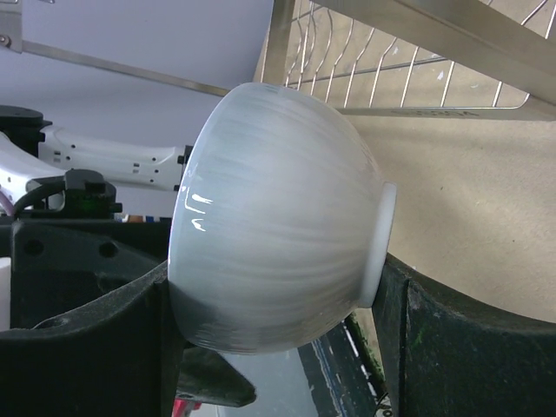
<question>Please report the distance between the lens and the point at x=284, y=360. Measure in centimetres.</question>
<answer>49.4 centimetres.</answer>
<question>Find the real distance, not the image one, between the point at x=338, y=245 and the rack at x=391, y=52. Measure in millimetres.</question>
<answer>301 millimetres.</answer>
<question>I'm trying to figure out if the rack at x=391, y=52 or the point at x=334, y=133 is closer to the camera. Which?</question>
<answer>The point at x=334, y=133.</answer>
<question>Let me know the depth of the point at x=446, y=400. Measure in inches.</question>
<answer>3.0 inches.</answer>
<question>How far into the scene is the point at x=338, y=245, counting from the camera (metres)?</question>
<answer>0.109 metres.</answer>
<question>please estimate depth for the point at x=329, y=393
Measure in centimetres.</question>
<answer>38.4 centimetres.</answer>
